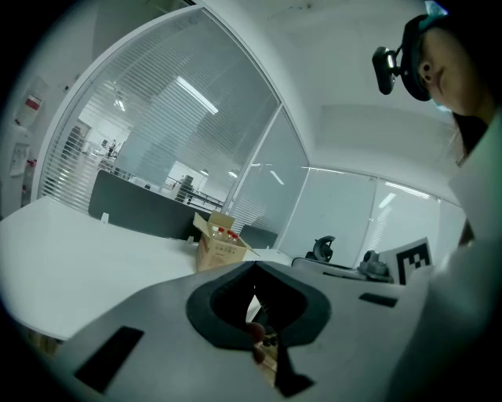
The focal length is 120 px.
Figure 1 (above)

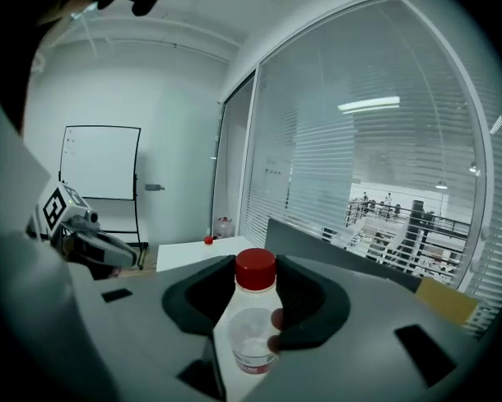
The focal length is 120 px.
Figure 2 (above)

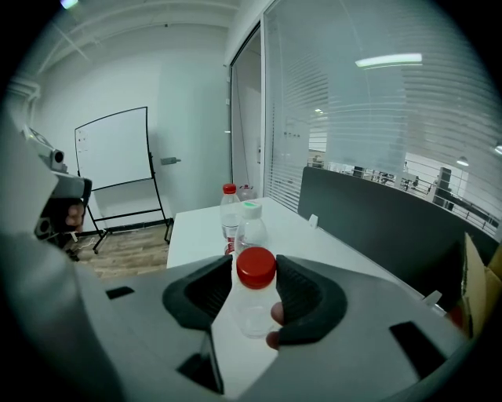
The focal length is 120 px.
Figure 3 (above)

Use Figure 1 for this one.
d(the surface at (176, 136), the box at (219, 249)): 68.9cm
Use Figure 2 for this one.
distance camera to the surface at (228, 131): 198.7cm
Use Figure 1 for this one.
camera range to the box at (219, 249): 49.6cm
